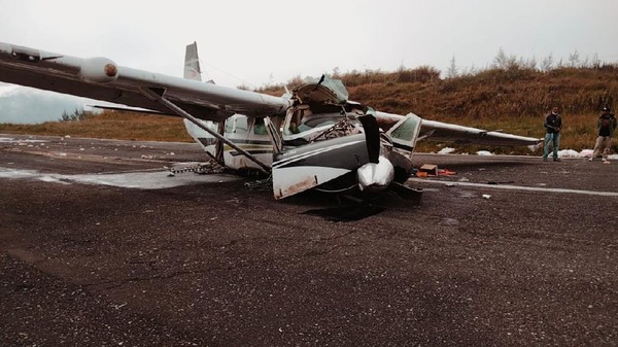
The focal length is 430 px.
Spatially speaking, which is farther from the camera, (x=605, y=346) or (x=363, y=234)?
(x=363, y=234)

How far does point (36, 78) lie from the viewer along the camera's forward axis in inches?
281

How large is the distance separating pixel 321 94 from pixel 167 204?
10.8 feet

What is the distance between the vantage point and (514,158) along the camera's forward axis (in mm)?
14906

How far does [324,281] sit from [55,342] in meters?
1.89

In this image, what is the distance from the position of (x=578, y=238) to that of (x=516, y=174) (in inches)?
242

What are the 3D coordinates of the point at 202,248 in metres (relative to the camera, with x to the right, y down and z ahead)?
(-1.11, 0.78, 4.44)

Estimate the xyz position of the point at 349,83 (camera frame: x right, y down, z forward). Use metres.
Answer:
(3.14, -6.91, 32.78)

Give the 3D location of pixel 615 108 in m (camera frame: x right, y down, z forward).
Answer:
(13.86, -2.94, 19.23)

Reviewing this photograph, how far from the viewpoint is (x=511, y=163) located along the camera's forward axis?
42.6ft

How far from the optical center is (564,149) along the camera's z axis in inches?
645

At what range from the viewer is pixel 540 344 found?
238 centimetres

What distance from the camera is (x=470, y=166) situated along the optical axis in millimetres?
12367

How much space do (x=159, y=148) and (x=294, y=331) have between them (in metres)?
20.0

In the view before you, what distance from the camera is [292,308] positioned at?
2.97 metres

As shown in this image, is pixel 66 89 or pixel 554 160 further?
pixel 554 160

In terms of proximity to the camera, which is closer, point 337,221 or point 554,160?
point 337,221

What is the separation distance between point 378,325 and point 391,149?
4141mm

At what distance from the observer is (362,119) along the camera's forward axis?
5883mm

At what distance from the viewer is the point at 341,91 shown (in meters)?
7.76

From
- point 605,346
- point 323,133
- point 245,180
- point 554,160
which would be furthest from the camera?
point 554,160

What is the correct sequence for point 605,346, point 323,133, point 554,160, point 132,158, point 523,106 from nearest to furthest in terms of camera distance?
point 605,346, point 323,133, point 554,160, point 132,158, point 523,106

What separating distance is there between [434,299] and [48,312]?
269 cm
